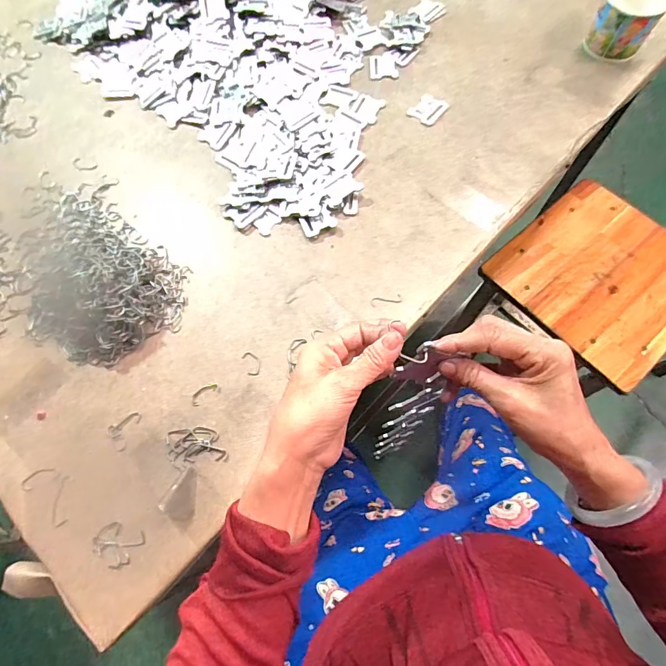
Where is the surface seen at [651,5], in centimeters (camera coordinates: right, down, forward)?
(45.1, -46.4, 56.9)

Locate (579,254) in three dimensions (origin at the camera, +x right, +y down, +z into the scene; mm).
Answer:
(421, -134, 688)

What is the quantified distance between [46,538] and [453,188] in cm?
63.5

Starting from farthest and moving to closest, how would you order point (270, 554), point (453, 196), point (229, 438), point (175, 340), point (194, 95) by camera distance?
point (194, 95) → point (453, 196) → point (175, 340) → point (229, 438) → point (270, 554)

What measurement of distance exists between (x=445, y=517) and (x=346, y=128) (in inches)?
21.71

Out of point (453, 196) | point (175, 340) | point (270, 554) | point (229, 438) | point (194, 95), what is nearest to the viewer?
point (270, 554)

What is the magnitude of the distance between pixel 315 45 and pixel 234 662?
2.564ft

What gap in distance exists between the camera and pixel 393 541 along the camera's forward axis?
48.7 cm

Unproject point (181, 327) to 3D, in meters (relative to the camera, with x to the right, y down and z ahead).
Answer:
(-0.189, -0.007, 0.500)

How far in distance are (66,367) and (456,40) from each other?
0.77 m

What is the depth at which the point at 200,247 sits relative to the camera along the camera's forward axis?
54.2 cm

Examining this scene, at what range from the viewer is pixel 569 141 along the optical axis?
572 millimetres

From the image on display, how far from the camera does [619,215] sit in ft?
2.30

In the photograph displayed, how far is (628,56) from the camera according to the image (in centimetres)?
61.2

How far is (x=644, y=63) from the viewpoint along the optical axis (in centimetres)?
62.9

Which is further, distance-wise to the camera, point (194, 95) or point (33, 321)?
point (194, 95)

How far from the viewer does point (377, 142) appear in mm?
591

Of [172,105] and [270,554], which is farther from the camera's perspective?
[172,105]

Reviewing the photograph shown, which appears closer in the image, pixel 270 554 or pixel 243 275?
pixel 270 554

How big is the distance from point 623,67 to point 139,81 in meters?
0.78

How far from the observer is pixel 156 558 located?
40.5 centimetres

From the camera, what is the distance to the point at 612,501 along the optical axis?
0.27 m

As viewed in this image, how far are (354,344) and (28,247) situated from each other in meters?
0.51
